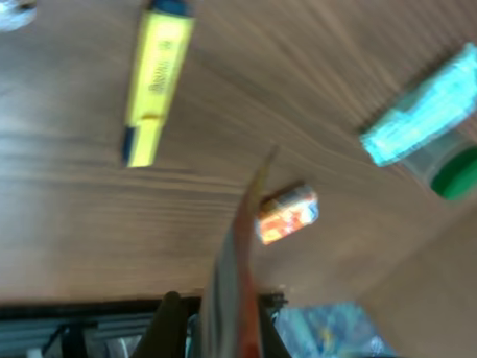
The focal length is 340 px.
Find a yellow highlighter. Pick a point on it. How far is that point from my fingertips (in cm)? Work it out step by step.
Where the fingertips would meet: pixel (201, 308), depth ≈ 9.5 cm
Yellow highlighter: pixel (167, 22), depth ≈ 19.0 cm
Forward = object depth - fingertip depth = 19.0 - 9.5 = 9.5 cm
Right of the fingertips ≈ -2.0 cm
Down from the fingertips ≈ -12.7 cm
Straight-line distance = √(forward² + right² + down²) = √(9.5² + (-2.0)² + (-12.7)²) = 16.0 cm
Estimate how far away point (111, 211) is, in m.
0.30
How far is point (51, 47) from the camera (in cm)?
18.7
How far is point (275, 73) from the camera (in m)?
0.27
